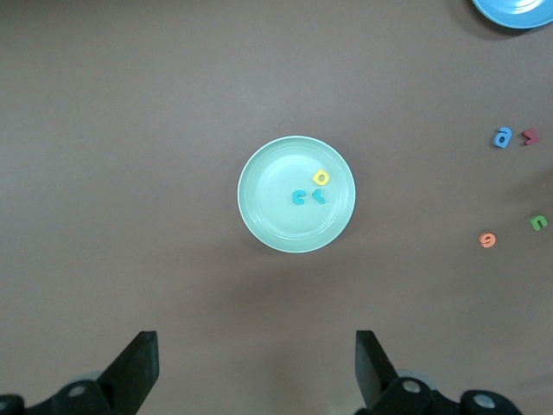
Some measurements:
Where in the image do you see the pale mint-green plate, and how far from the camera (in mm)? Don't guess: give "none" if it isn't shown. (259, 216), 582 mm
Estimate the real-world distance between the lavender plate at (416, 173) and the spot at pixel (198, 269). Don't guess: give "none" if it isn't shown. none
